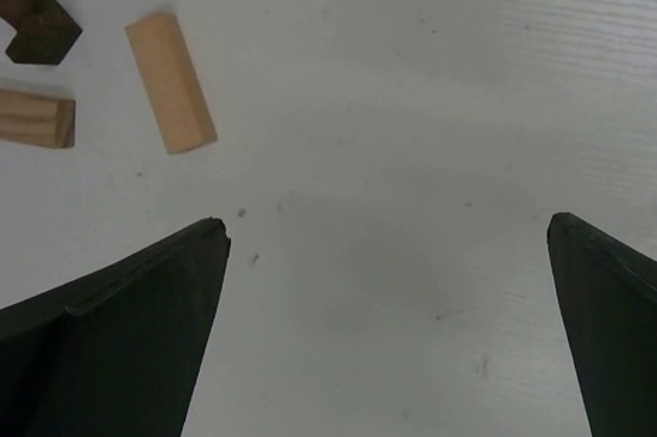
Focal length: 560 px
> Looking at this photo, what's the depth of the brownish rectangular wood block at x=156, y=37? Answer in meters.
0.301m
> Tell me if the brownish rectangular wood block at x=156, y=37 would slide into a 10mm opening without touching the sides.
no
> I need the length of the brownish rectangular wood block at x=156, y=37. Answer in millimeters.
76mm
